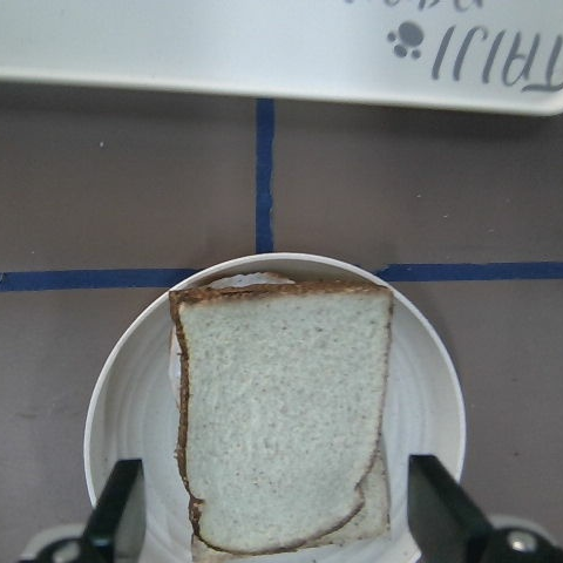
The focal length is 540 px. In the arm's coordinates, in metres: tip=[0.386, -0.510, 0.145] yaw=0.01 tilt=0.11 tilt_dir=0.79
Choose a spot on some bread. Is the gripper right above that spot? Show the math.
Bread: at (278, 412)
Spot straight below the gripper: (244, 406)
Error right in the picture ~ 0.016 m
Error up in the picture ~ -0.004 m
Picture right, in the arm's axes = (cos(yaw), sin(yaw)) = (cos(0.01), sin(0.01)) = (1.000, 0.010)
Picture up, in the arm's axes = (-sin(yaw), cos(yaw)) = (-0.010, 1.000)
Move = error right * picture right + error up * picture up = 0.016 * (1.000, 0.010) + (-0.004) * (-0.010, 1.000) = (0.016, -0.004) m
Goal = tip + move = (0.386, -0.510) + (0.016, -0.004) = (0.402, -0.514) m
Length of the move = sqrt(0.016**2 + (-0.004)**2) = 0.016 m
Lined up (within 0.02 m)? 0.016 < 0.02, so yes
